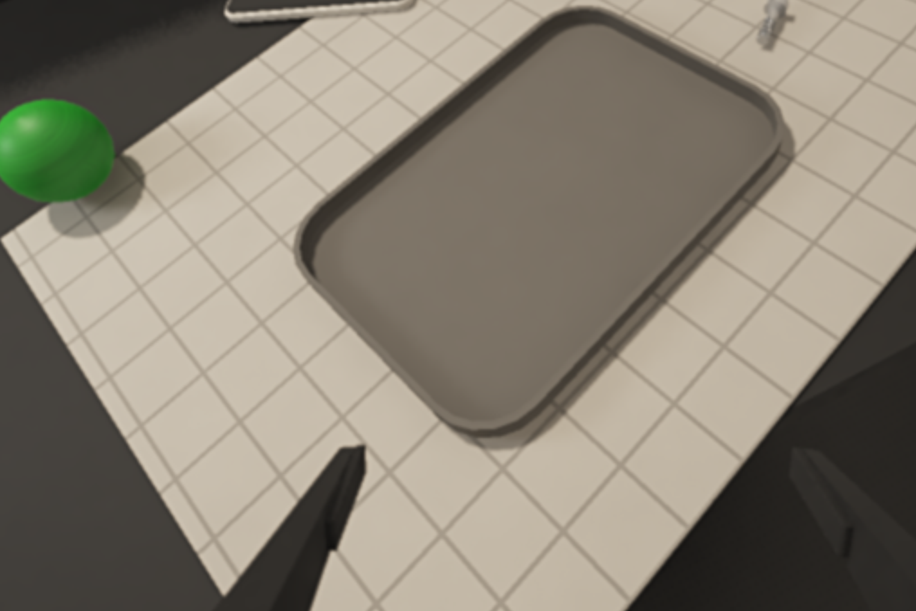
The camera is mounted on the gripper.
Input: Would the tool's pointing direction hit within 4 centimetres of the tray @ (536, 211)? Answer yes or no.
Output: Yes
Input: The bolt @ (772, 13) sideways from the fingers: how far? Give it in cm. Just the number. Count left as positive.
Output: -15.3
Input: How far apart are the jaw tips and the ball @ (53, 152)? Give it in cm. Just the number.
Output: 42.6
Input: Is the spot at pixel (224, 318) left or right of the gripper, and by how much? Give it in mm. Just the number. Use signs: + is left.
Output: +186
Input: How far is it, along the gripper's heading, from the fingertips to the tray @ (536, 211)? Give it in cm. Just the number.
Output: 28.4
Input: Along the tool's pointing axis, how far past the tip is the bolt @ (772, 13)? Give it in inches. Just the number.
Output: 14.3
